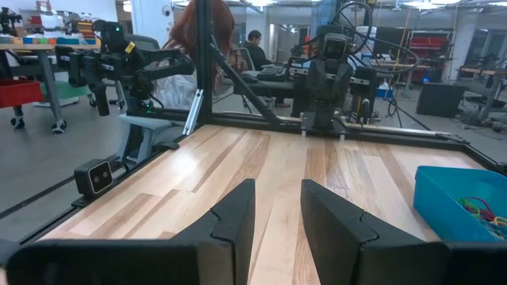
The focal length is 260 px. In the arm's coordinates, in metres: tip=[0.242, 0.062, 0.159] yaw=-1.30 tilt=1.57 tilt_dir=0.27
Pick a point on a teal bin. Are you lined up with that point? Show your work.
Teal bin: pixel (444, 214)
Where the gripper would land if it went straight down: below the picture
Error right in the picture ~ 0.259 m
Error up in the picture ~ 0.192 m
Picture right, in the arm's axes = (cos(yaw), sin(yaw)) = (cos(-1.30), sin(-1.30)) = (0.267, -0.964)
Picture up, in the arm's axes = (-sin(yaw), cos(yaw)) = (0.964, 0.267)
Move = error right * picture right + error up * picture up = 0.259 * (0.267, -0.964) + 0.192 * (0.964, 0.267) = (0.254, -0.198) m
New position = tip + move = (0.242, 0.062) + (0.254, -0.198) = (0.496, -0.136) m
Distance to move = sqrt(0.254**2 + (-0.198)**2) = 0.322 m
Lined up (within 0.02 m)? 0.322 >= 0.02, so no
